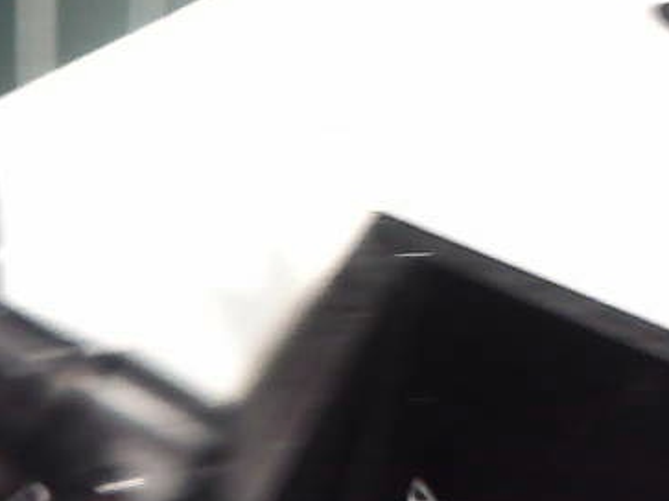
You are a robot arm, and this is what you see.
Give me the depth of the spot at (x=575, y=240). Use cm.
Depth: 42.3cm.

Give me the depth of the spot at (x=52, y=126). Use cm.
Depth: 31.8cm.

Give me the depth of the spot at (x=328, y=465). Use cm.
Depth: 36.6cm.

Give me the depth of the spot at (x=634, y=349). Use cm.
Depth: 35.9cm.

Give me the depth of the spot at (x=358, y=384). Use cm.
Depth: 35.1cm.

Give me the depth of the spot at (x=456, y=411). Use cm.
Depth: 40.0cm.

